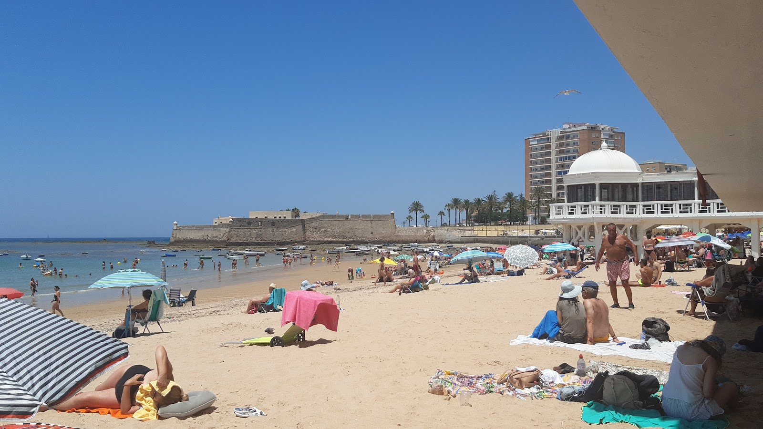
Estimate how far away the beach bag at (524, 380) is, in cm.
512.3
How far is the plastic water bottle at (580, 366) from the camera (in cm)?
527.0
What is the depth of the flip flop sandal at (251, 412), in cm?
484.0
